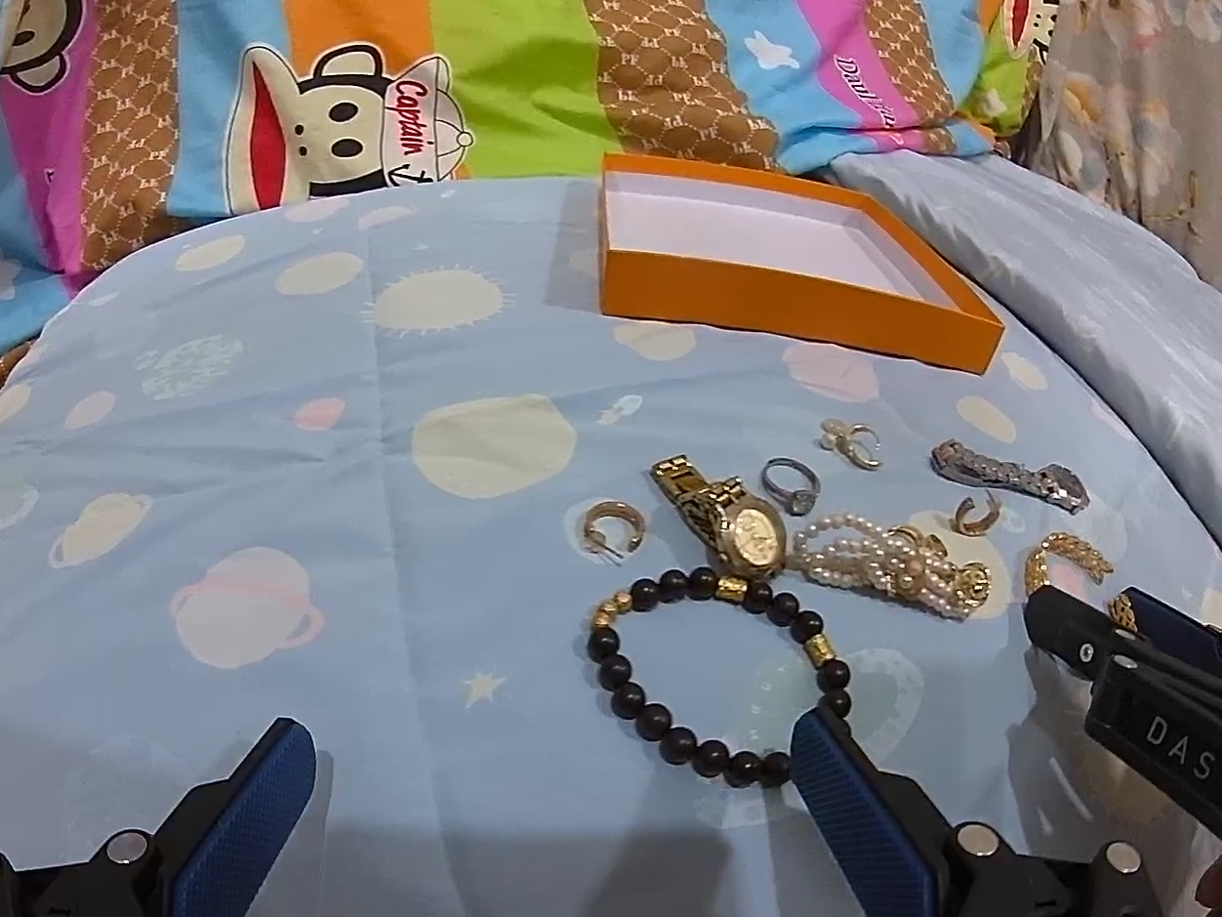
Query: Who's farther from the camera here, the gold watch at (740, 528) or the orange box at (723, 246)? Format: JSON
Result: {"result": "orange box"}
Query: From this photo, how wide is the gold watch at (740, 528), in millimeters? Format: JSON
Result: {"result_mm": 20}
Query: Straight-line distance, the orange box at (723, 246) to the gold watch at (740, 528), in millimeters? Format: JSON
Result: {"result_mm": 237}
